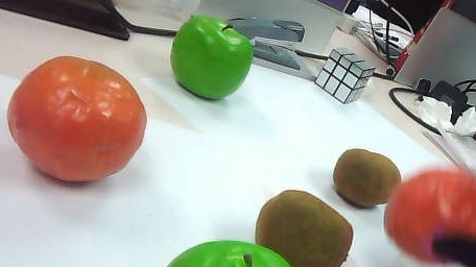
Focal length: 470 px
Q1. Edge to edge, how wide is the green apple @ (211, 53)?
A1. ~7.7 cm

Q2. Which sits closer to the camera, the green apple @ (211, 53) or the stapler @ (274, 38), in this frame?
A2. the green apple

